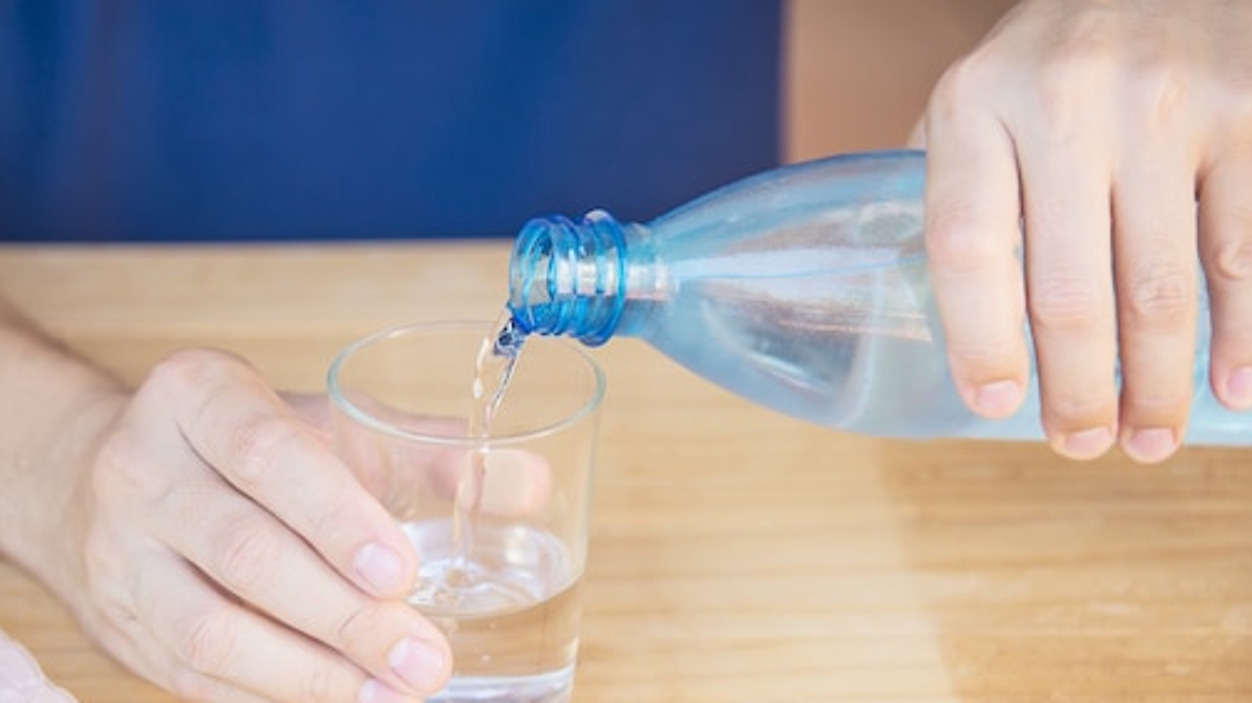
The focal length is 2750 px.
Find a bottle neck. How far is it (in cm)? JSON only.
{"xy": [572, 276], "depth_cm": 63.6}
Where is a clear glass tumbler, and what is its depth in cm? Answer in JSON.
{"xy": [483, 510], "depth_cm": 66.9}
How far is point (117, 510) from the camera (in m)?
0.678
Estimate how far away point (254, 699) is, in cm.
65.5
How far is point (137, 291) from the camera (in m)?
0.859
